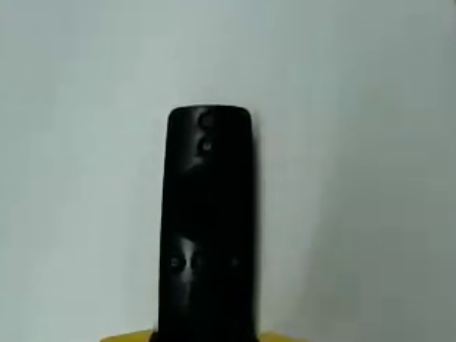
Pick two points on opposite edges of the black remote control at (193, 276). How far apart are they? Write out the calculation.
True size ~ 3.5 cm
Edges: (160, 276), (254, 276)
Size in the image = 254 - 160 = 94 px
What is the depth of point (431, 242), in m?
0.13
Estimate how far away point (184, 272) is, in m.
0.11
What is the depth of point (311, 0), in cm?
16.9
